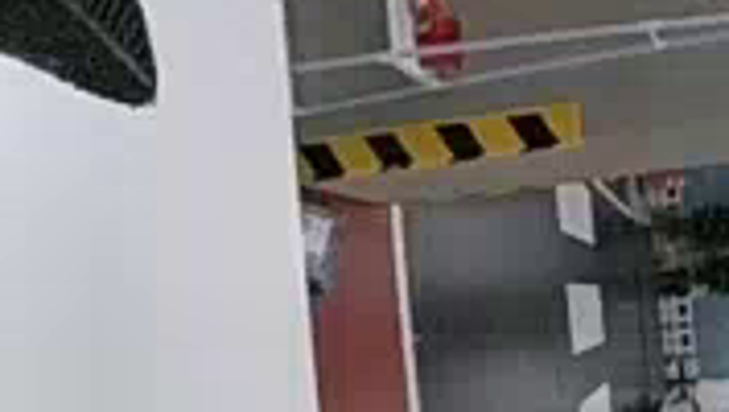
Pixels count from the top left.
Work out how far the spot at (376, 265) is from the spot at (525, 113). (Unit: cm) About 101.7 centimetres apart.
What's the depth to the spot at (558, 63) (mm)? About 2089 millimetres from the camera.
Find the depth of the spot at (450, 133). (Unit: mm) Somewhere near 2288 millimetres.
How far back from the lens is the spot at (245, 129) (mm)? 593 millimetres.
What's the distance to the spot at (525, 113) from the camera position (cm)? I'd say 221.6 centimetres.
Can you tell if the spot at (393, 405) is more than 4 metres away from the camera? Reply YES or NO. NO
